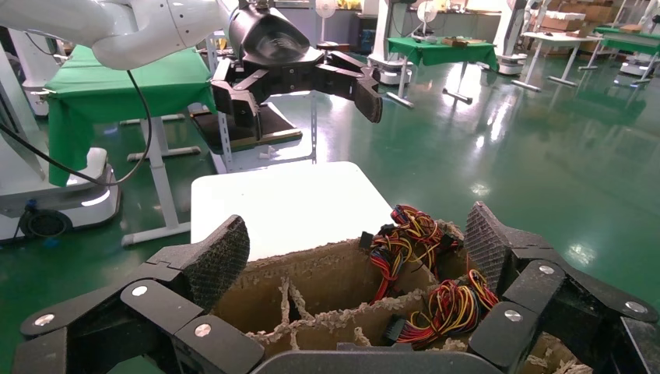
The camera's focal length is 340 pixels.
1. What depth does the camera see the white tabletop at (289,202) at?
approx. 1005 mm
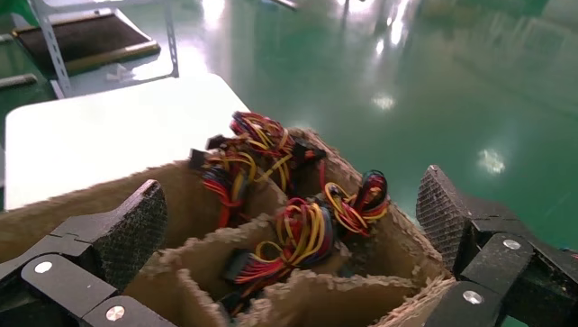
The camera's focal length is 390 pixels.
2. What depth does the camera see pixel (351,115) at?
approx. 2339 mm
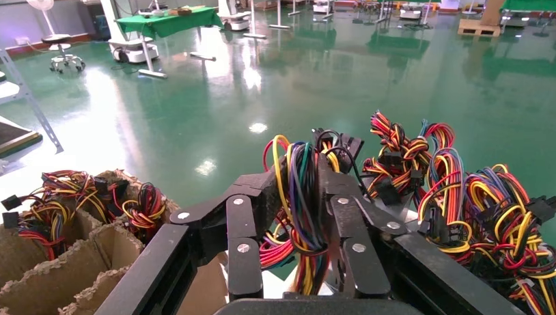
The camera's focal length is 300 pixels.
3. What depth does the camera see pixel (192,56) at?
approx. 4389 mm
